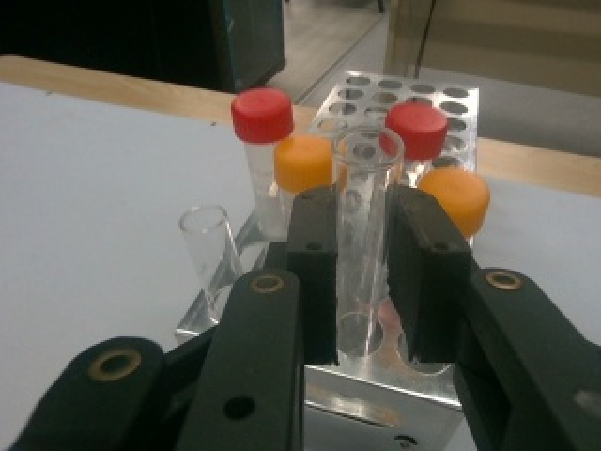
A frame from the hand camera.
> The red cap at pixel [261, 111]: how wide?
approx. 19 mm
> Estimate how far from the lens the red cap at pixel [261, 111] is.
approx. 135 mm
